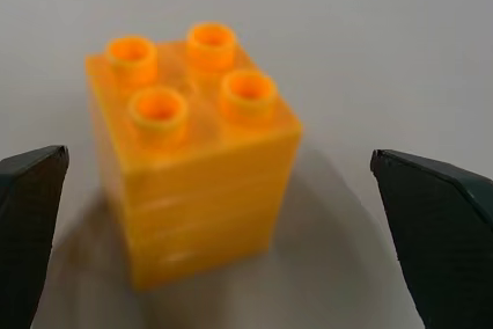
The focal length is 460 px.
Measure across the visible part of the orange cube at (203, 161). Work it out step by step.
Real size ~ 5.3 cm
Edges: (168, 41), (233, 260)
Size in pixels = sqrt((233 - 168)**2 + (260 - 41)**2) = 228 px
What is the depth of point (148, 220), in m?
0.087
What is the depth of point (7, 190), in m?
0.071
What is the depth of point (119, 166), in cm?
8.1
